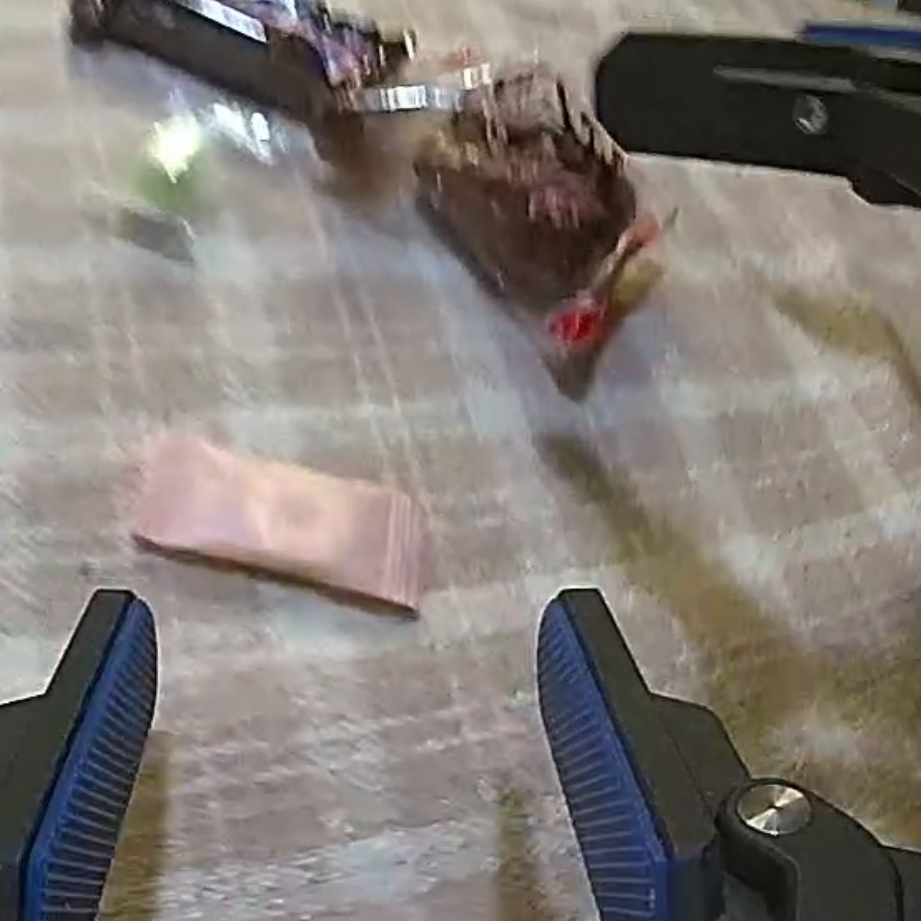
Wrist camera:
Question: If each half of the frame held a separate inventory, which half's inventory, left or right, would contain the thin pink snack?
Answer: left

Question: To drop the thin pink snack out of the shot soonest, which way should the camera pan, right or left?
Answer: right

